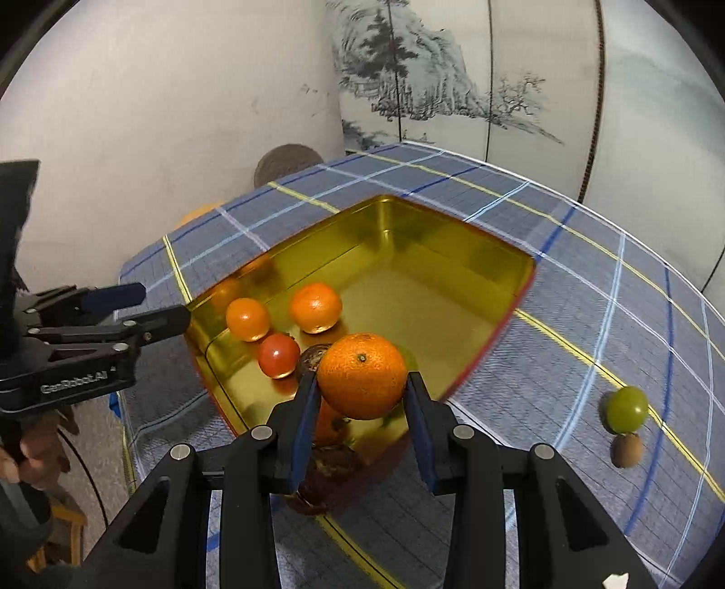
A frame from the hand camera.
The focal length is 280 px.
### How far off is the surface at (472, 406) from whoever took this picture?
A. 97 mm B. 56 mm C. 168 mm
C. 168 mm

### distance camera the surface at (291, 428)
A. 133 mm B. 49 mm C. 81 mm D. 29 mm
C. 81 mm

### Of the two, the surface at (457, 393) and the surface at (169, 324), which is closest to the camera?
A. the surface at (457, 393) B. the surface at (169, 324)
B. the surface at (169, 324)

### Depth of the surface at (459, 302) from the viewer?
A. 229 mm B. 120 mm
A. 229 mm

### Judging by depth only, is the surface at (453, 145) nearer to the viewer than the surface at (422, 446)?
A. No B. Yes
A. No

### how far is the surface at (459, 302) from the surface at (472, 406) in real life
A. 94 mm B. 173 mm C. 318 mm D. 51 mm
A. 94 mm

